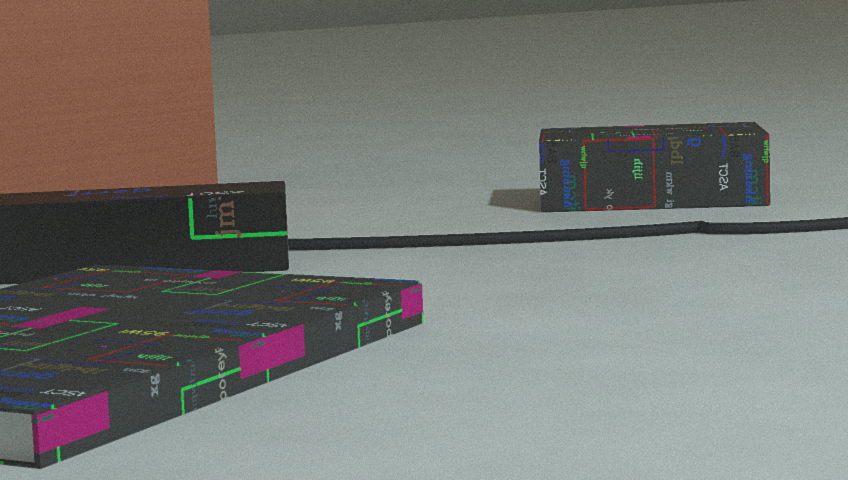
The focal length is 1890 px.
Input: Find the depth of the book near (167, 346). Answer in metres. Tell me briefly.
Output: Its depth is about 0.595 meters.
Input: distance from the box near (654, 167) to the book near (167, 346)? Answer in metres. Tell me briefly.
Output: Roughly 0.457 meters in a straight line.
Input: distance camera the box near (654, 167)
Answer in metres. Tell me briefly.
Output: Its depth is about 0.998 meters.
